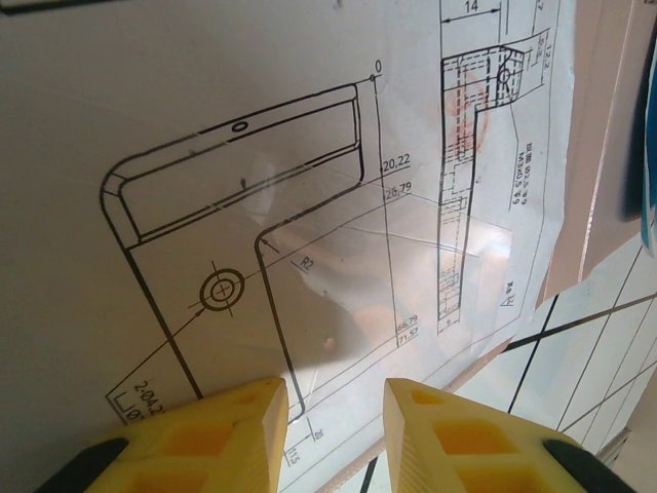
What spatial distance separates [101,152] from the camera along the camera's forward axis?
0.176 ft

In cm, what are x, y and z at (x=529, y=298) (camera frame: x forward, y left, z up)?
(15.9, -8.0, -1.9)

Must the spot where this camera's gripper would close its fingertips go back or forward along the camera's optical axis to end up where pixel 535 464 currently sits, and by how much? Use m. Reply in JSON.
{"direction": "back", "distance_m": 0.036}

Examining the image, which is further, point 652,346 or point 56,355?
point 652,346

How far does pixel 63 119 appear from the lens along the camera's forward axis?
5.0 cm

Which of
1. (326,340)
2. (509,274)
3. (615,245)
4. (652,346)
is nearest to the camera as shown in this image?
(326,340)

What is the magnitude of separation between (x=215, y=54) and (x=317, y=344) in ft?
0.207

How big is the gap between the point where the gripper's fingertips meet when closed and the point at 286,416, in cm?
1.2

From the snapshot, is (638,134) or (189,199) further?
(638,134)

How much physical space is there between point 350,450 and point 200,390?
0.200 feet

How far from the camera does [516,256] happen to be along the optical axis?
138mm

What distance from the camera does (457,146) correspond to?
0.319 ft

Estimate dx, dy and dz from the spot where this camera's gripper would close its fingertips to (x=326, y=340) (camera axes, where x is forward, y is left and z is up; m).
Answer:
(0.002, 0.001, 0.013)

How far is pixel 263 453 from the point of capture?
0.070 meters

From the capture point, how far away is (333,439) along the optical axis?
4.42 inches

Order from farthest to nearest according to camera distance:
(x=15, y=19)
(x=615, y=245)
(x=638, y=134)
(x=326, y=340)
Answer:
1. (x=615, y=245)
2. (x=638, y=134)
3. (x=326, y=340)
4. (x=15, y=19)

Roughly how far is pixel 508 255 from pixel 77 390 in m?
0.124

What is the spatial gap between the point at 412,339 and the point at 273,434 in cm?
5.2

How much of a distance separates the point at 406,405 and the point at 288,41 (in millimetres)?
66

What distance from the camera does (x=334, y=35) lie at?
68 millimetres

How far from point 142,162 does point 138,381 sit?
3.8 centimetres

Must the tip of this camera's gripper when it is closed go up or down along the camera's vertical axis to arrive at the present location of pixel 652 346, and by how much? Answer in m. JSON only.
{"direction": "down", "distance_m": 0.060}

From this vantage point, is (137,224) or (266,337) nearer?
(137,224)

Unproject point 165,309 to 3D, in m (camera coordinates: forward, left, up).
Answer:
(0.068, 0.027, -0.010)

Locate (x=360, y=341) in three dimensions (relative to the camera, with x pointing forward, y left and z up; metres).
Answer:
(0.103, -0.009, -0.023)

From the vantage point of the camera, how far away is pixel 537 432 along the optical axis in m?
0.066

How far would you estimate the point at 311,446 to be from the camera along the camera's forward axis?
0.107 metres
